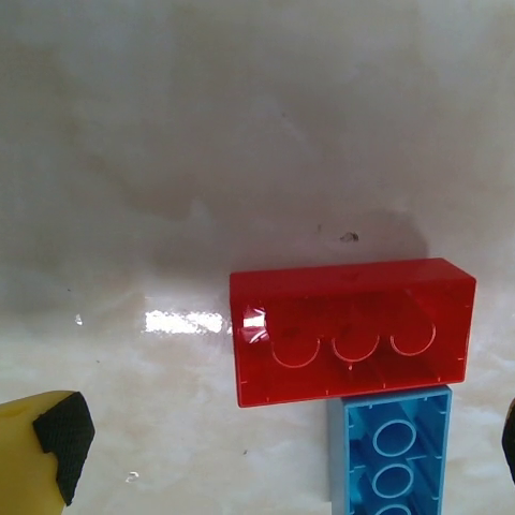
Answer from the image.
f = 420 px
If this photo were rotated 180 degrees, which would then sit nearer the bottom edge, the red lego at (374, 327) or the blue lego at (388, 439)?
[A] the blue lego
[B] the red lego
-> [B]
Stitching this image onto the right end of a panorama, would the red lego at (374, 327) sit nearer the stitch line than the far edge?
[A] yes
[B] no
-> [B]
